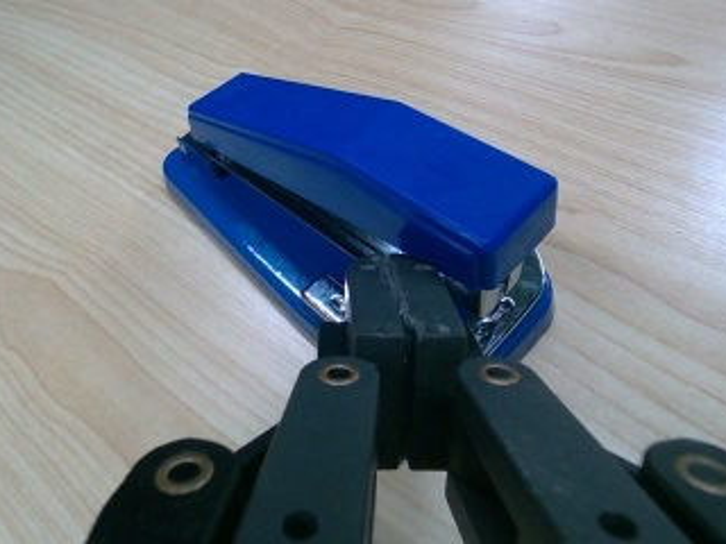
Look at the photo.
Measured from the camera, the spot at 538,252 is 5.9 inches away.
The spot at 538,252 lies at a distance from the spot at 302,116 of about 3.2 inches.
From the viewpoint, the spot at 434,94 is farther than the spot at 48,452 by approximately 2.8 inches.
The depth gap between the spot at 361,313 and the farther spot at 355,66 is 5.1 inches.
Looking at the spot at 429,266 and the spot at 302,116, the camera sits closer to the spot at 429,266.
